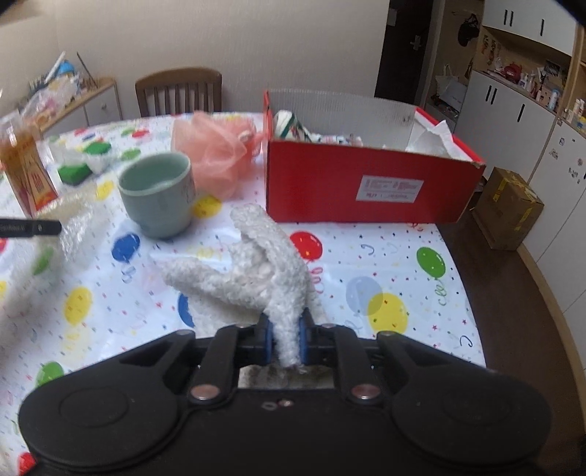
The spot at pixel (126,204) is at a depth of 0.254 m.
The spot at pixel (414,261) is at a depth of 0.297 m.
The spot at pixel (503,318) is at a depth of 1.073 m.
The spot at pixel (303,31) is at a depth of 0.919 m.
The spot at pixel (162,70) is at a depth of 0.984 m.
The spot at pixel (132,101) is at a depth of 1.069 m.
